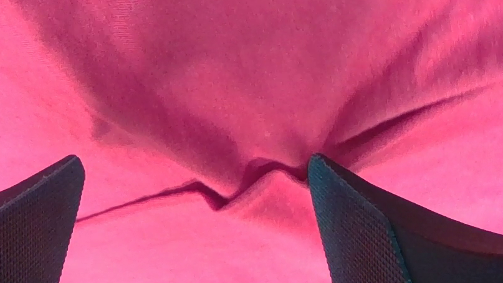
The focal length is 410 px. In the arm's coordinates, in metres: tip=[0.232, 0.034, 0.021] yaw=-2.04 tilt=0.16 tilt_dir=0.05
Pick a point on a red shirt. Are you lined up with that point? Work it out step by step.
Red shirt: pixel (230, 24)
Spot straight below the gripper: (198, 143)
Offset right in the image ≈ 0.011 m
Offset up in the image ≈ 0.051 m
Image right, in the arm's axes = (cos(yaw), sin(yaw)) = (cos(-2.04), sin(-2.04)) = (-0.452, -0.892)
Image up, in the arm's axes = (-sin(yaw), cos(yaw)) = (0.892, -0.452)
Move = offset right × image right + offset up × image up = 0.011 × (-0.452, -0.892) + 0.051 × (0.892, -0.452) = (0.041, -0.033) m
New position = tip + move = (0.232, 0.034) + (0.041, -0.033) = (0.273, 0.001) m
Distance to move = √(0.041² + (-0.033)²) = 0.053 m
Lined up (within 0.02 m)? 0.053 ≥ 0.02, so no
